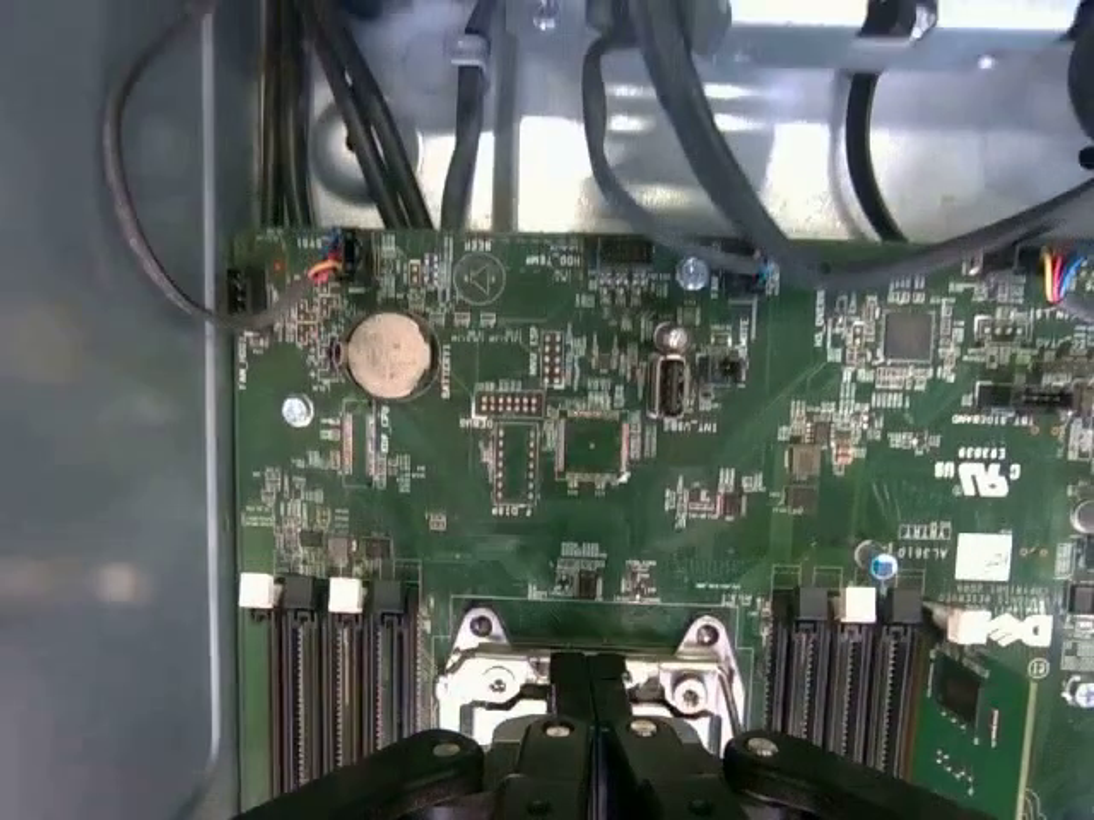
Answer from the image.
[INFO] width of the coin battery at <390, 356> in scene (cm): 2.0
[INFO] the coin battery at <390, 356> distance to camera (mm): 158
